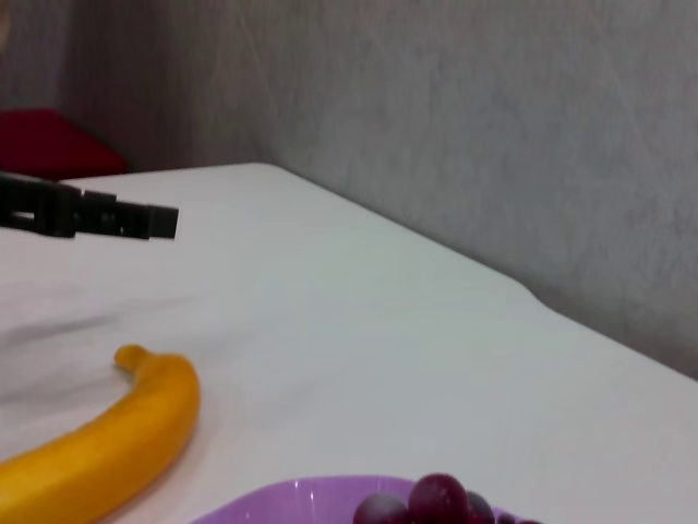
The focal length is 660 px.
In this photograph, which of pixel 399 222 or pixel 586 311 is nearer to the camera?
pixel 586 311

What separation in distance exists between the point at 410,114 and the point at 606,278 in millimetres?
273

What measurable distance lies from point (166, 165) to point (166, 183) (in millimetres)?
416

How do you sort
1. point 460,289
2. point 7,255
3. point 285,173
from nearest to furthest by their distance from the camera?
point 7,255 → point 460,289 → point 285,173

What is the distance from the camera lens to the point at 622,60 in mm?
546

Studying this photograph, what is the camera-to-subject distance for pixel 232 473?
1.126 feet

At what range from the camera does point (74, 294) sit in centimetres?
48.7

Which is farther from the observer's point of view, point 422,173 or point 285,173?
point 285,173

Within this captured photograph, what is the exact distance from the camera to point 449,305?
575mm

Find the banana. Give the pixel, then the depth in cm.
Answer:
[109,448], 30.1 cm

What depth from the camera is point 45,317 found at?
0.452 m

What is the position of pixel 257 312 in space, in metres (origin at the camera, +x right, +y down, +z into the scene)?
(-0.076, 0.038, 0.507)

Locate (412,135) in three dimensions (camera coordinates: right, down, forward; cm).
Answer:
(6.2, -14.1, 72.7)

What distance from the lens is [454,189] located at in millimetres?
701

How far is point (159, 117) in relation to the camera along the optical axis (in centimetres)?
112.7

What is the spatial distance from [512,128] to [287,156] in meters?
0.356

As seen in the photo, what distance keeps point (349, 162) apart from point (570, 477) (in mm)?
508

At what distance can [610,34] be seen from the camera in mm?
549
